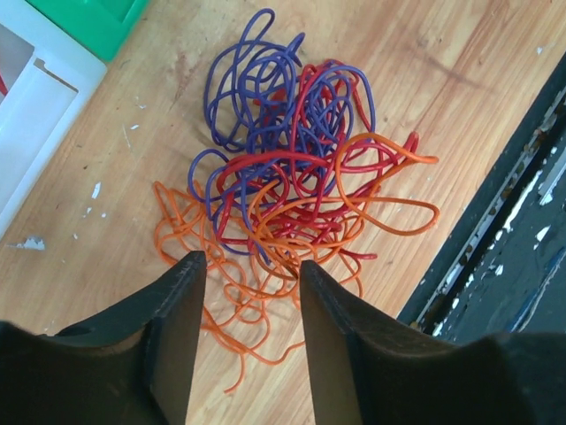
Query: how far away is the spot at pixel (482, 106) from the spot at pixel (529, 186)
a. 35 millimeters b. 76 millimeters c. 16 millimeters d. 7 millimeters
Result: b. 76 millimeters
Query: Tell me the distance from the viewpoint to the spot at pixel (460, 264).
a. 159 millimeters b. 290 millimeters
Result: b. 290 millimeters
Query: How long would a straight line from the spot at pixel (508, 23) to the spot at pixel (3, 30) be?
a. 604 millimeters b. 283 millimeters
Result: b. 283 millimeters
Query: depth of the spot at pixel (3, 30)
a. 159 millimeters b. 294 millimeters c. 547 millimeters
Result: a. 159 millimeters
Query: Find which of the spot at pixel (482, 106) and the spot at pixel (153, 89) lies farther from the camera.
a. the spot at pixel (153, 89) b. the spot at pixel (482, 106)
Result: b. the spot at pixel (482, 106)
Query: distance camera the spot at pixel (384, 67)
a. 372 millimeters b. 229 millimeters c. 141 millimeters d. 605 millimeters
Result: b. 229 millimeters
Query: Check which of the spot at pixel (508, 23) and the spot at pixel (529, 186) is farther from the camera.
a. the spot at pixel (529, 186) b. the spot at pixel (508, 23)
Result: a. the spot at pixel (529, 186)
